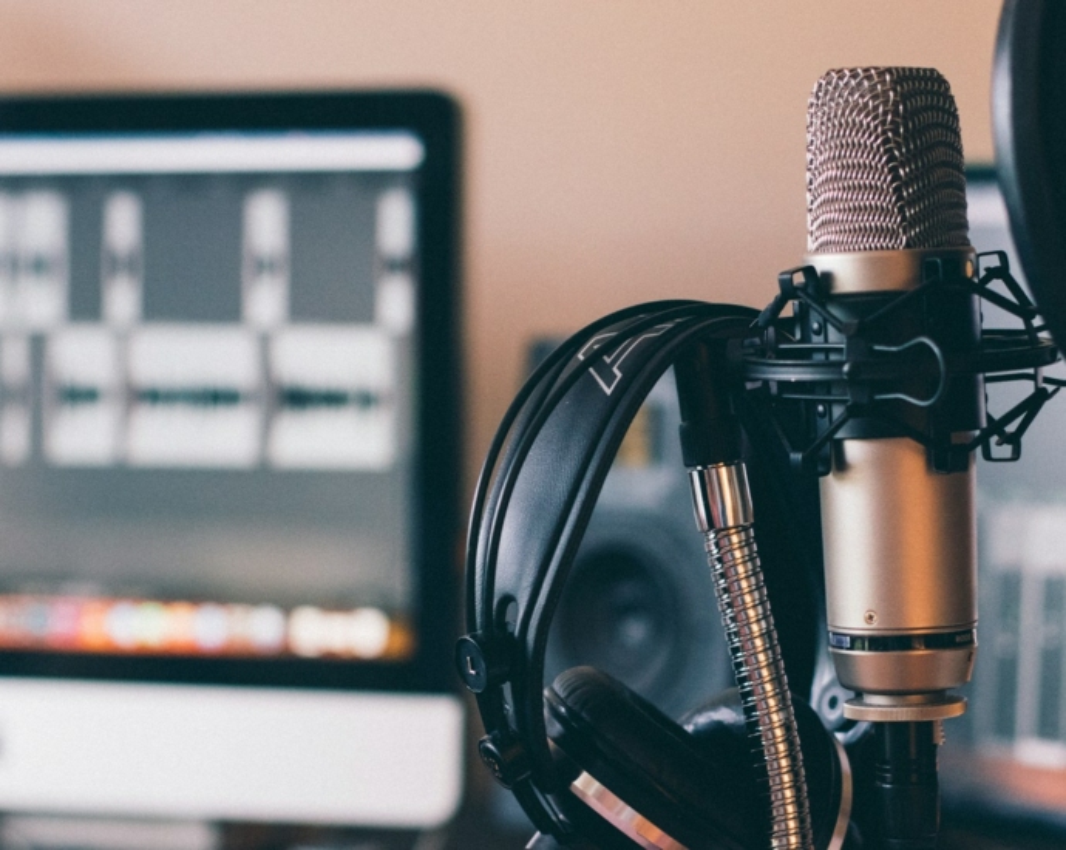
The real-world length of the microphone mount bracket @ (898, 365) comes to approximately 10.1cm.
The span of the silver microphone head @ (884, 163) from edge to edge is 5.1cm.
